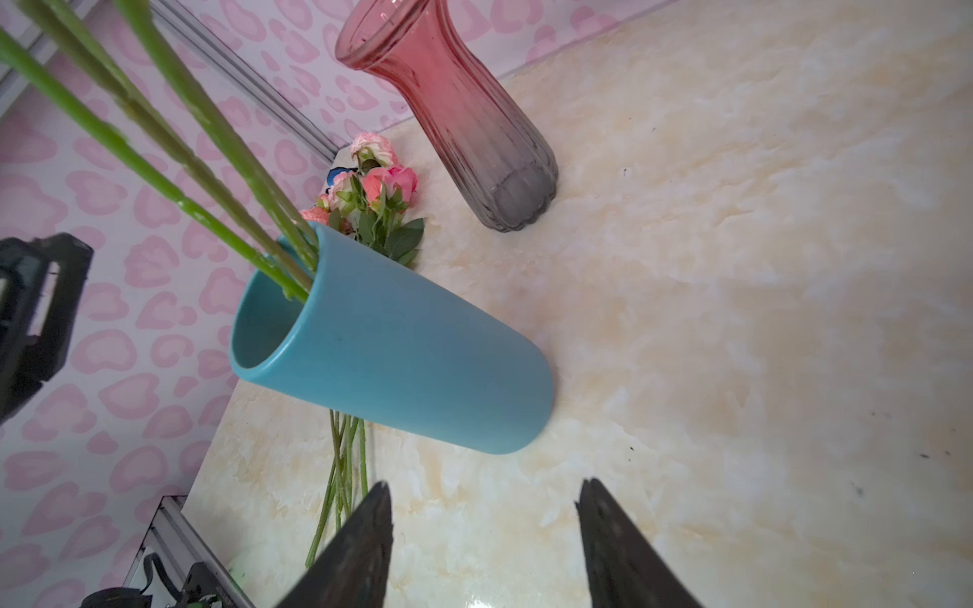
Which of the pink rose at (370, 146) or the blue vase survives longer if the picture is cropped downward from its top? The blue vase
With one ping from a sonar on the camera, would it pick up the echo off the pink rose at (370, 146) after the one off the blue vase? Yes
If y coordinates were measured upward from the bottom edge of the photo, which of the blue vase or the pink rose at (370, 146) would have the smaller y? The blue vase
